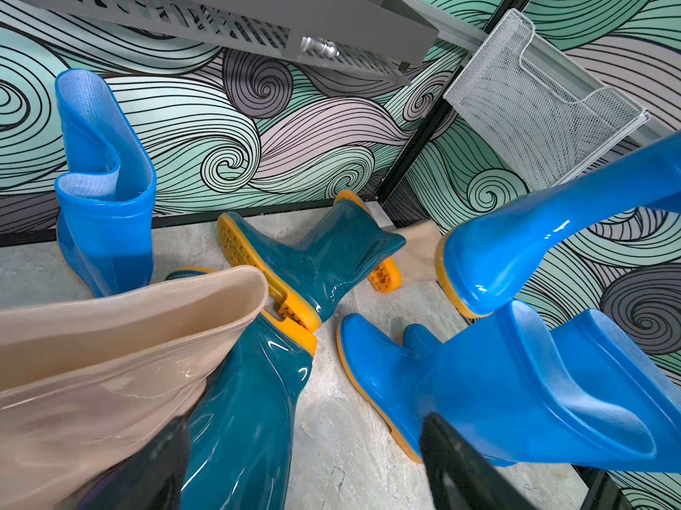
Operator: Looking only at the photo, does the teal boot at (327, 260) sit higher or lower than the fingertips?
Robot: The teal boot at (327, 260) is higher in the photo.
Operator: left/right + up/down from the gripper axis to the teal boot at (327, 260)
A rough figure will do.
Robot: Shift 0.04 m to the right and 0.14 m down.
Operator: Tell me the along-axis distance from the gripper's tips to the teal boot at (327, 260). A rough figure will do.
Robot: The teal boot at (327, 260): 0.40 m.
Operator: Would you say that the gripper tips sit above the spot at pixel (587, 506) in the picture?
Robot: Yes.
